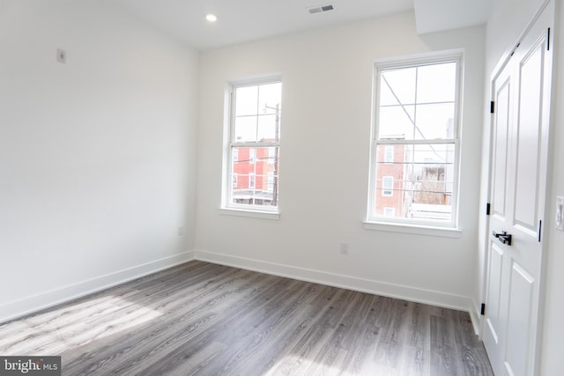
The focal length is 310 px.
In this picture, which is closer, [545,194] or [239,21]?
[545,194]

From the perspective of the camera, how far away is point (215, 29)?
12.2ft

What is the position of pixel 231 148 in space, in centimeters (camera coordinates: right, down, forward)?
(-72, -56, 439)

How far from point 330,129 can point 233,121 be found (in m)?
1.54

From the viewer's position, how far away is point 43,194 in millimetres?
2730

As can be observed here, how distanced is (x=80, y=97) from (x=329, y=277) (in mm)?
3203

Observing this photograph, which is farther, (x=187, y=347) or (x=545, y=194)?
(x=187, y=347)

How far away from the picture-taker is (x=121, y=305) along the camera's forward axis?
2869 millimetres

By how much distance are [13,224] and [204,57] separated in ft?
9.92

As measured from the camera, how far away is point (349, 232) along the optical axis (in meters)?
3.46

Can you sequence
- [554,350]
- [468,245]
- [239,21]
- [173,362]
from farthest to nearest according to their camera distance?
[239,21]
[468,245]
[173,362]
[554,350]

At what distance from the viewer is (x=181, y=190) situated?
424 centimetres

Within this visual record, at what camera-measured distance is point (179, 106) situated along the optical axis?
411cm

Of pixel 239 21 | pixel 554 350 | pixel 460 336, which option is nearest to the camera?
pixel 554 350

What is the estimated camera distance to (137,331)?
7.86 feet

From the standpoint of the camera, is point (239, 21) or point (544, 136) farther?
point (239, 21)

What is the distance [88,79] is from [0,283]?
1.95m

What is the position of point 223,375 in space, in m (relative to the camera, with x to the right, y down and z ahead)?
(-0.36, 1.16, 1.90)

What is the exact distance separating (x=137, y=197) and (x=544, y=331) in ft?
12.0

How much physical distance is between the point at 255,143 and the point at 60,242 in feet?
7.89

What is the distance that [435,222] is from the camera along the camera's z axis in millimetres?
3189

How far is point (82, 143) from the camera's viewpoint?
3014 millimetres

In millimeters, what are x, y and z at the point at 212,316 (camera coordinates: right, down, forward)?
(-605, 1126, 2697)
